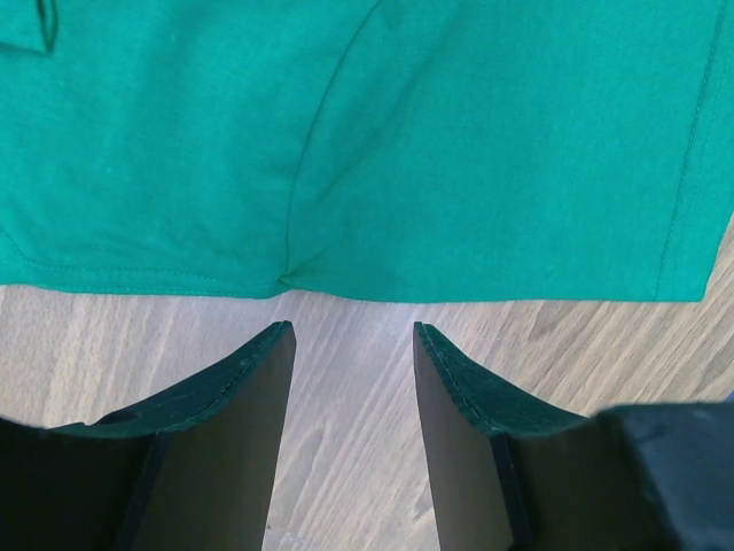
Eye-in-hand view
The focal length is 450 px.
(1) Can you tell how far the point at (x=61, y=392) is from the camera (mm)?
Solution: 204 mm
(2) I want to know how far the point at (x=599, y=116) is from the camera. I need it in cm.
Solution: 16.6 cm
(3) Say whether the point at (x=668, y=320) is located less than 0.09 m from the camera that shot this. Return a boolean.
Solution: false
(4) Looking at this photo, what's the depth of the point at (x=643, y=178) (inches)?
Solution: 6.9 in
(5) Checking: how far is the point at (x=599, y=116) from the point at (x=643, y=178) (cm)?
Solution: 3.2 cm
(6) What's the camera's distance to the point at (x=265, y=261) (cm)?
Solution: 18.0 cm
